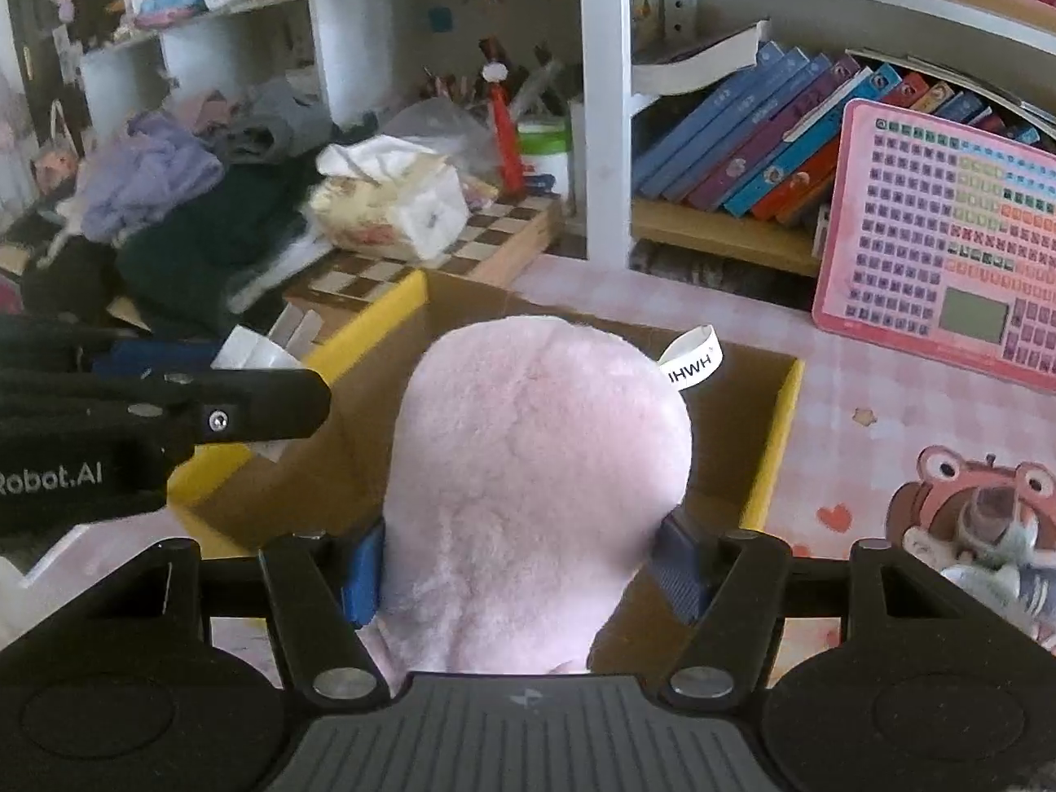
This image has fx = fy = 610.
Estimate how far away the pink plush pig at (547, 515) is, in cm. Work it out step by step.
Physical span ≈ 5.2 cm
Opposite edges: (388, 488), (654, 533)
Span in the image = √((654 − 388)² + (533 − 488)²) = 270 px
Distance = focal length × physical span ÷ span in the image = 610 × 5.2 ÷ 270 = 11.7 cm
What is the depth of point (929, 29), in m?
0.512
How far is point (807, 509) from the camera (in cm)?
35.2
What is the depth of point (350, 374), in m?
0.341
